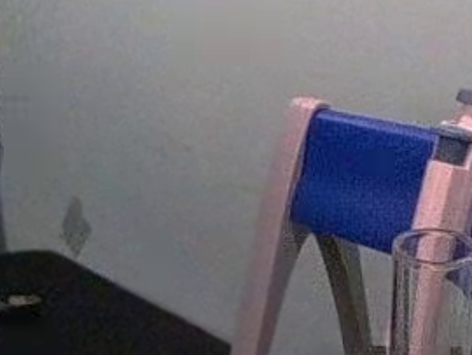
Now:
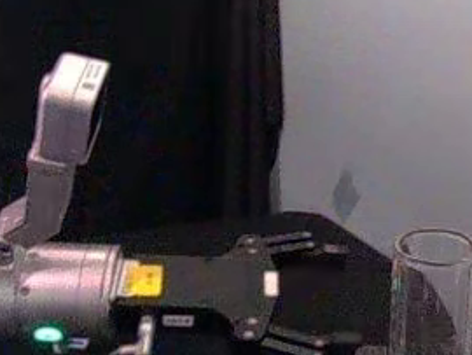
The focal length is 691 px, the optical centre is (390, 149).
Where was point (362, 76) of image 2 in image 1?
[80, 94]
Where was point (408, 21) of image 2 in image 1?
[122, 33]
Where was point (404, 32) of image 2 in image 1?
[119, 44]
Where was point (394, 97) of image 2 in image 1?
[116, 115]
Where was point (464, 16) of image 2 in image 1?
[178, 26]
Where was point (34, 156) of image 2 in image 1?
out of view
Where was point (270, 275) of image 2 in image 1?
out of view
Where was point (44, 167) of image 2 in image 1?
out of view
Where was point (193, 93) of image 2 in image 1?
out of view
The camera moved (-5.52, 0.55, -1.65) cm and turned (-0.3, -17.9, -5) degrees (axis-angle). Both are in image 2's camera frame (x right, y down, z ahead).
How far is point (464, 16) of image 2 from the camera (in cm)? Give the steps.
Match in image 1: (178, 26)
Lens distortion: small
Corrected for the turn = (178, 26) rotated by (0.3, 17.9, 5) degrees = (411, 19)
Shift in x = 411 - 464 = -53 px
Pixels from centre = 411 - 390 = 21 px
Depth = (focal length * move right - pixels from centre * move ahead) / shift = (691 * (-5.52) - 21 * (-1.65)) / (-53) = (-3814.32 - (-34.65)) / (-53) = -3779.67 / (-53) = 71.3 cm
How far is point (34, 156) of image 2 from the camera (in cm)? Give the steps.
Match in image 1: out of view, so can't triangulate
Depth: about 34.0 cm
